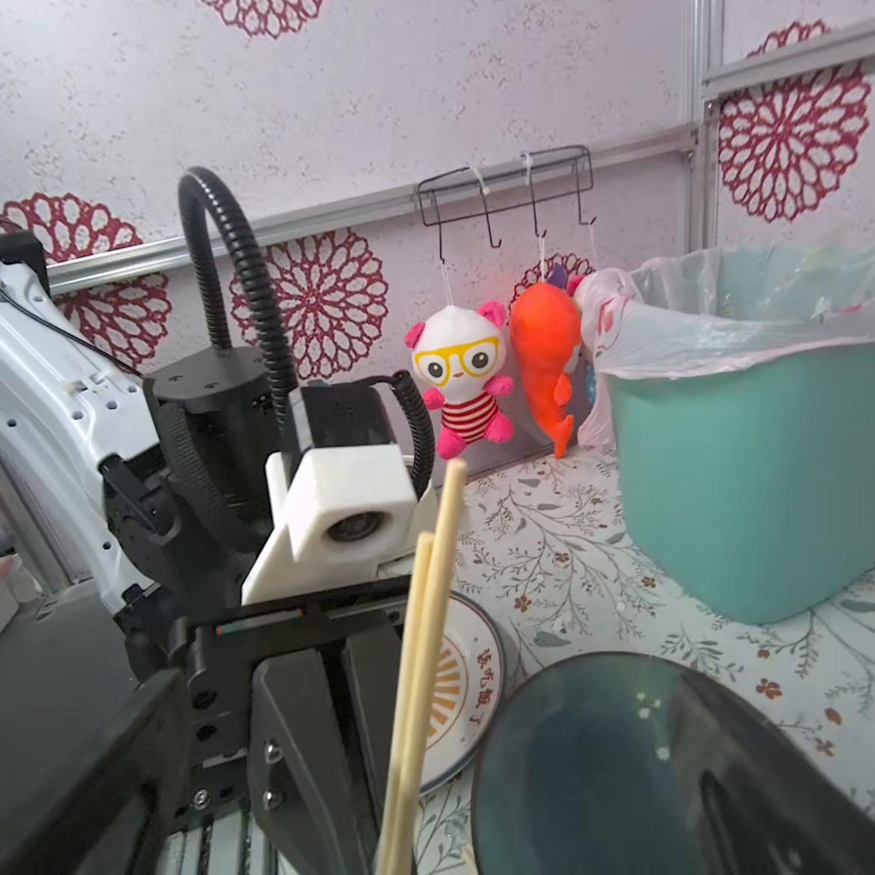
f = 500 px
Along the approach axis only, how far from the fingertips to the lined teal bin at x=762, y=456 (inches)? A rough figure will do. 10
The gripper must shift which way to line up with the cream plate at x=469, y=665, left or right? right
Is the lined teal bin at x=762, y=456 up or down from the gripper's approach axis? down
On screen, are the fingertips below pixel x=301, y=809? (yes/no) no
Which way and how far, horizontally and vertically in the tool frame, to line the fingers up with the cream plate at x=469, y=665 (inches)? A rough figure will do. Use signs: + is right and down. [1, 12]
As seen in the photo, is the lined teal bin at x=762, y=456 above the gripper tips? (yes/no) yes
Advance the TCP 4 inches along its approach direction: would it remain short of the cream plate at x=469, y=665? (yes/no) yes
